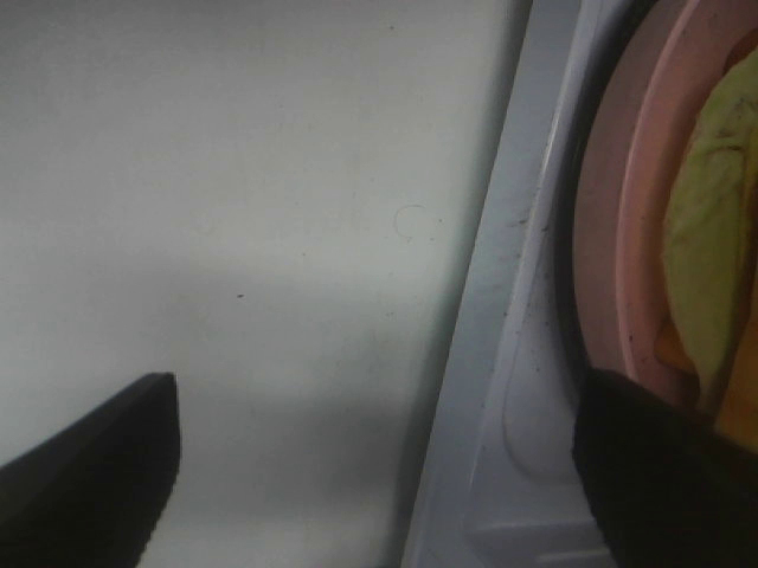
1. Ignoring left-right and up-down, how far ahead of the fingers along the tool axis is the pink plate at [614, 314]?
In the pointing direction, the distance still to close between the jaws and the pink plate is 2.4 inches.
2. What left-right shift would put the TCP in line with the pink plate?
The left-right offset of the pink plate with respect to the end effector is 2.8 inches to the right.
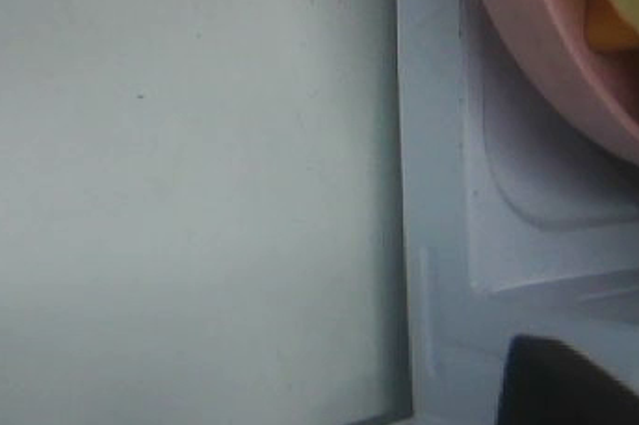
3. Ignoring left-right and up-down, how far ahead of the fingers along the tool axis is the microwave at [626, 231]?
In the pointing direction, the distance still to close between the jaws and the microwave is 6.6 inches.
4. What left-right shift would put the TCP in line with the microwave?
The left-right offset of the microwave with respect to the end effector is 5.1 inches to the right.
